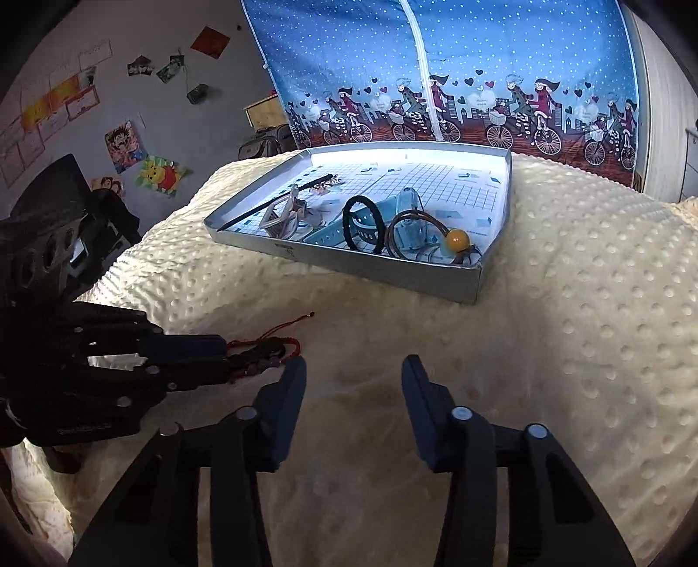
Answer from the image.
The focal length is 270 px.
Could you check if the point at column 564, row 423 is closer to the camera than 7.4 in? Yes
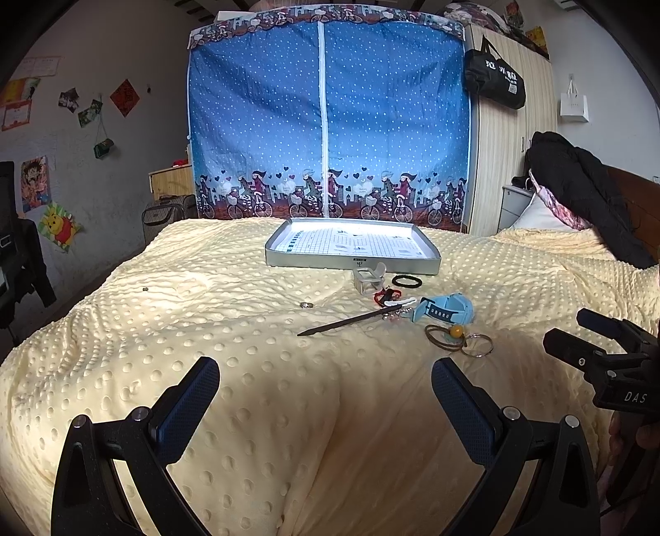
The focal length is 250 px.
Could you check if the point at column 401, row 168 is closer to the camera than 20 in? No
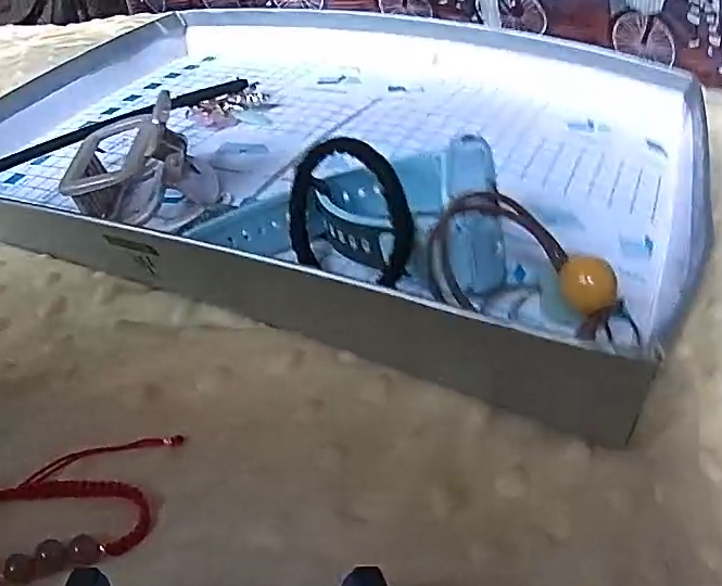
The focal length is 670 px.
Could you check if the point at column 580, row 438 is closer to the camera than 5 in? No
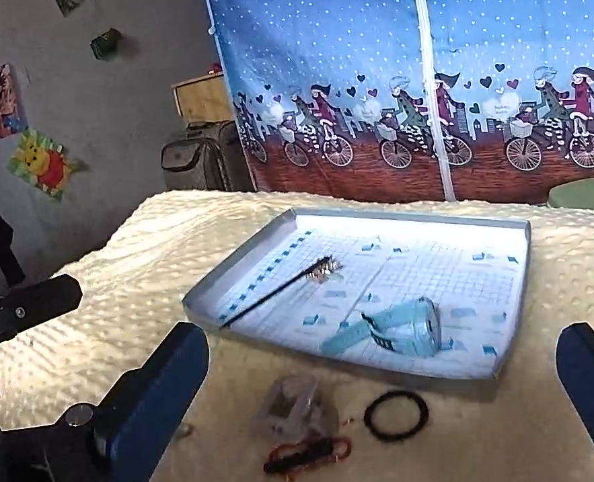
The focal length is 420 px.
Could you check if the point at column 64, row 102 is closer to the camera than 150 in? Yes
